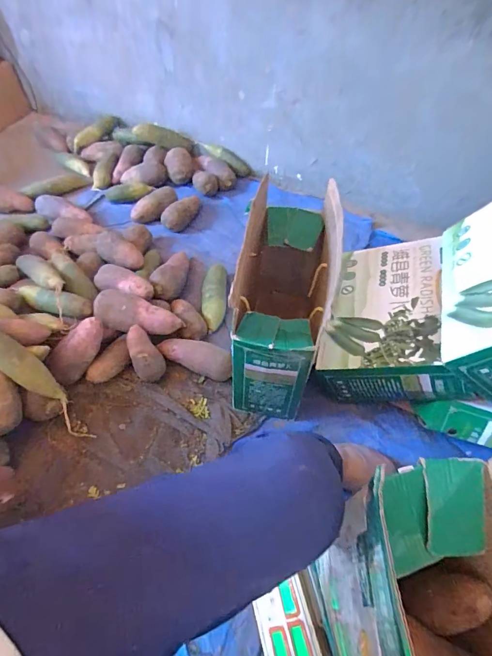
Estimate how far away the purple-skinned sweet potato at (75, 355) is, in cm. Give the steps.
Endpoints: (98, 320), (57, 380)
Real size ≈ 15.4 cm
Size in pixels = √((98 − 57)² + (380 − 320)²) = 73 px
Focal length ≈ 370 px
Distance = focal length × real size / size in pixels = 370 × 15.4 / 73 = 78.1 cm
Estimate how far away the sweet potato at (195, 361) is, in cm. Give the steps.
Endpoints: (158, 343), (231, 373)
Real size ≈ 17.9 cm
Size in pixels = √((231 − 158)² + (373 − 343)²) = 79 px
Distance = focal length × real size / size in pixels = 370 × 17.9 / 79 = 83.8 cm
